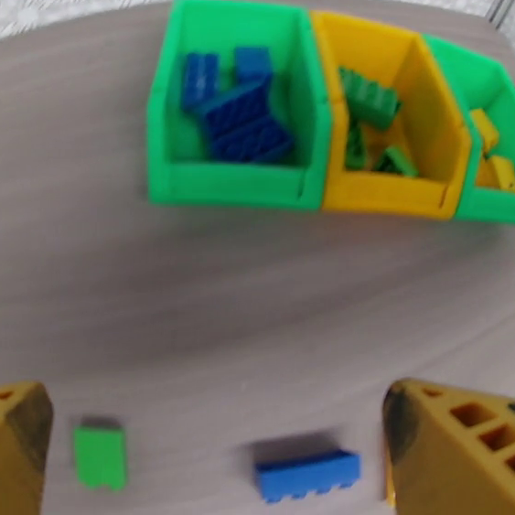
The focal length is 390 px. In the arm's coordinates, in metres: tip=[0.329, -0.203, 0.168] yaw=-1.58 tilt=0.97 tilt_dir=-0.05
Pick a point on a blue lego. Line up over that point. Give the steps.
Blue lego: pixel (337, 469)
Spot straight below the gripper: (196, 411)
Gap right in the picture ≈ 0.085 m
Gap up in the picture ≈ -0.044 m
Picture right, in the arm's axes = (cos(yaw), sin(yaw)) = (cos(-1.58), sin(-1.58)) = (-0.009, -1.000)
Picture up, in the arm's axes = (-sin(yaw), cos(yaw)) = (1.000, -0.009)
Move = gap right × picture right + gap up × picture up = 0.085 × (-0.009, -1.000) + (-0.044) × (1.000, -0.009) = (-0.045, -0.085) m
Target = tip + move = (0.329, -0.203) + (-0.045, -0.085) = (0.284, -0.288) m
Distance to move = √((-0.045)² + (-0.085)²) = 0.096 m
Lined up before the move (within 0.02 m)? 0.096 ≥ 0.02, so no
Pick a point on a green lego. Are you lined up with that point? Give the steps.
Green lego: pixel (99, 446)
Spot straight below the gripper: (196, 411)
Gap right in the picture ≈ -0.061 m
Gap up in the picture ≈ -0.029 m
Picture right, in the arm's axes = (cos(yaw), sin(yaw)) = (cos(-1.58), sin(-1.58)) = (-0.009, -1.000)
Picture up, in the arm's axes = (-sin(yaw), cos(yaw)) = (1.000, -0.009)
Move = gap right × picture right + gap up × picture up = -0.061 × (-0.009, -1.000) + (-0.029) × (1.000, -0.009) = (-0.028, 0.061) m
Target = tip + move = (0.329, -0.203) + (-0.028, 0.061) = (0.301, -0.142) m
Distance to move = √((-0.028)² + 0.061²) = 0.067 m
Lined up (within 0.02 m)? 0.067 ≥ 0.02, so no
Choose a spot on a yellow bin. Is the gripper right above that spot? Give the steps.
Yellow bin: pixel (391, 56)
Spot straight below the gripper: (196, 411)
Gap right in the picture ≈ 0.186 m
Gap up in the picture ≈ 0.299 m
Picture right, in the arm's axes = (cos(yaw), sin(yaw)) = (cos(-1.58), sin(-1.58)) = (-0.009, -1.000)
Picture up, in the arm's axes = (-sin(yaw), cos(yaw)) = (1.000, -0.009)
Move = gap right × picture right + gap up × picture up = 0.186 × (-0.009, -1.000) + 0.299 × (1.000, -0.009) = (0.297, -0.189) m
Target = tip + move = (0.329, -0.203) + (0.297, -0.189) = (0.626, -0.392) m
Distance to move = √(0.297² + (-0.189)²) = 0.352 m
Lined up (within 0.02 m)? 0.352 ≥ 0.02, so no
